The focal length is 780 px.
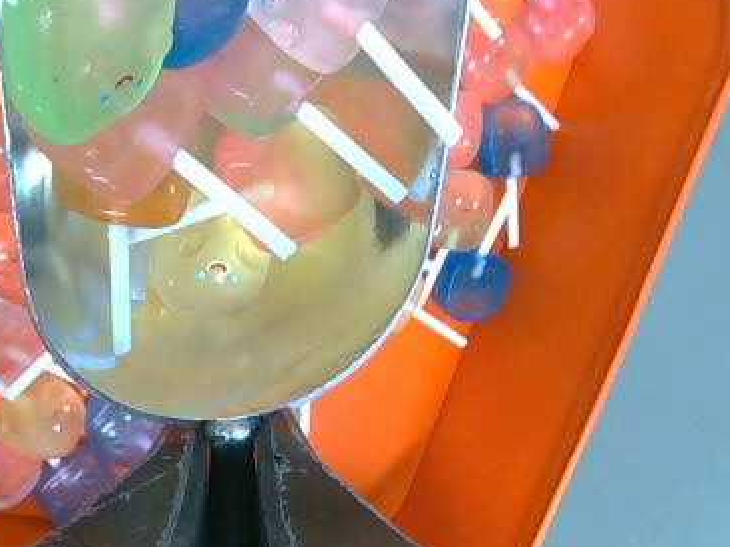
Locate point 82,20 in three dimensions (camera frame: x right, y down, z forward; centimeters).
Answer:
(-3.2, -2.9, 8.6)

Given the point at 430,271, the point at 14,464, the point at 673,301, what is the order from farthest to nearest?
the point at 673,301 → the point at 430,271 → the point at 14,464

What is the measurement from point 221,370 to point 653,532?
261mm

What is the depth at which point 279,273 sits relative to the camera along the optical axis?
11.5 centimetres

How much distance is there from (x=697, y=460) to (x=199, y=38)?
288 millimetres

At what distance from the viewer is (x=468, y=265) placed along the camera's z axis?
23.2 cm

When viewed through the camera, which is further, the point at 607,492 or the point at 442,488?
the point at 607,492

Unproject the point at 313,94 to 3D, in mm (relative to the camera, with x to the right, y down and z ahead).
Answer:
(-7, -24, 106)

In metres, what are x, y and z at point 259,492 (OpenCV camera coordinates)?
(-0.013, 0.027, 0.095)

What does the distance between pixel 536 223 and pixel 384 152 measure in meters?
0.136

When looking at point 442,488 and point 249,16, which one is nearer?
point 249,16

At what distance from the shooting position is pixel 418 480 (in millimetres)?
252

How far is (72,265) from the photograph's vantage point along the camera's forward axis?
0.101 metres

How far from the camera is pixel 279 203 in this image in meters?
0.111

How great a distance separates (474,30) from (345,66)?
118 millimetres

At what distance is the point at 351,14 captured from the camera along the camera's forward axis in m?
0.100

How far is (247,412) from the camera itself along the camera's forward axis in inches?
4.49

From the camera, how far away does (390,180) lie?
0.111m

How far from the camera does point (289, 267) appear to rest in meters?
0.116

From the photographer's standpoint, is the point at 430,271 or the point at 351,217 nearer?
the point at 351,217

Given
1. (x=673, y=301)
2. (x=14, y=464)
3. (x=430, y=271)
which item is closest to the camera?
(x=14, y=464)
